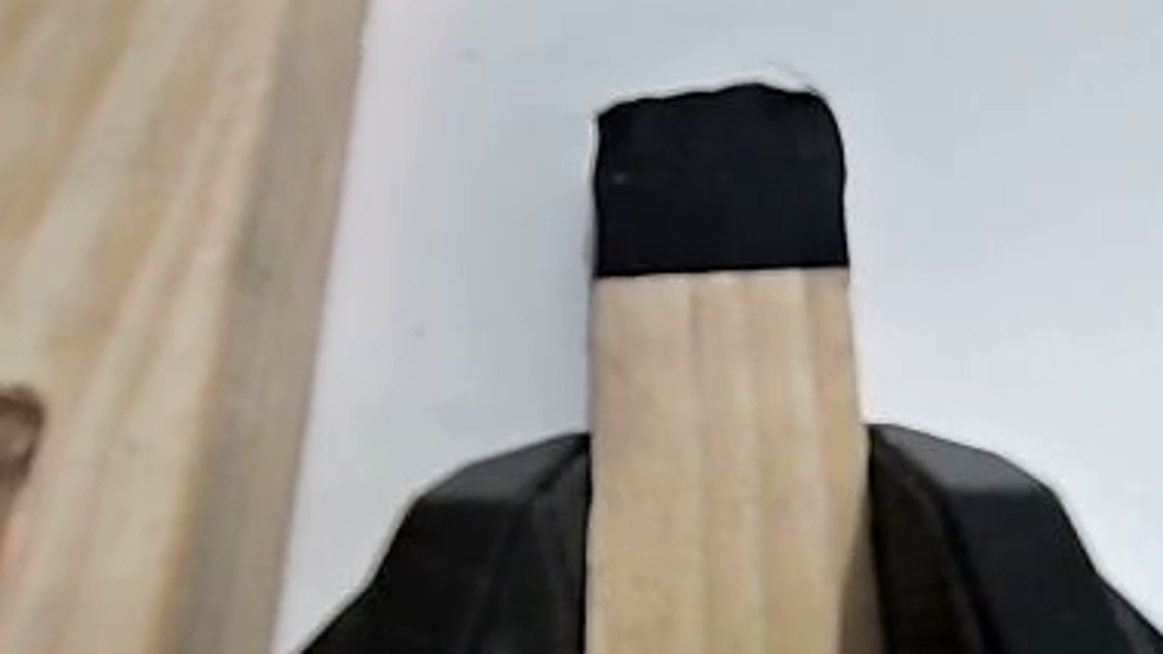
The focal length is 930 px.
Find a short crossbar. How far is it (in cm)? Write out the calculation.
Position in the image: (716, 351)
Opposite edges: (587, 601), (873, 601)
Size in pixels = 873 − 587 = 286 px
Actual size ≈ 2.7 cm
Depth = focal length × actual size / size in pixels = 930 × 2.7 / 286 = 8.8 cm
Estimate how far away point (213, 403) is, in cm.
9.5
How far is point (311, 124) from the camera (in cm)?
11.7
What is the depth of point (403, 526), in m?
0.07
